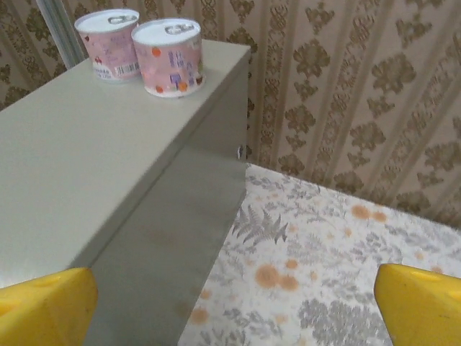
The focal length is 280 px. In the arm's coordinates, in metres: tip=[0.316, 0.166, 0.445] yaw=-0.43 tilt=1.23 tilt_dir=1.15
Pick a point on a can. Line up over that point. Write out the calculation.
Can: at (168, 42)
Spot straight below the gripper: below the image
Gap right in the image ≈ -0.064 m
Gap up in the image ≈ 0.254 m
Image right, in the arm's axes = (cos(yaw), sin(yaw)) = (cos(-0.43), sin(-0.43)) = (0.909, -0.417)
Image up, in the arm's axes = (-sin(yaw), cos(yaw)) = (0.417, 0.909)
Move = gap right · image right + gap up · image up = -0.064 · (0.909, -0.417) + 0.254 · (0.417, 0.909) = (0.048, 0.258) m
Target = tip + move = (0.316, 0.166) + (0.048, 0.258) = (0.364, 0.424) m
Distance to move = √(0.048² + 0.258²) = 0.262 m
Lined up to begin with (within 0.02 m)? 0.262 ≥ 0.02, so no
